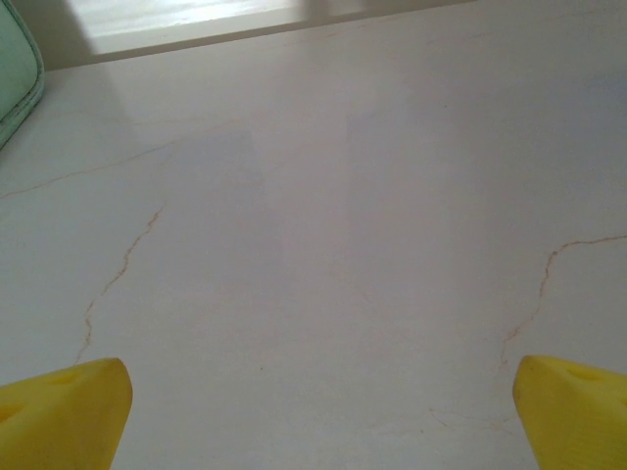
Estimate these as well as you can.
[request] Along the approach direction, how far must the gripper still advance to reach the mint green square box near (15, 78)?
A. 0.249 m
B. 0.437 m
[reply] A
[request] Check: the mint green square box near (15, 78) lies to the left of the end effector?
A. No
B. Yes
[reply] B
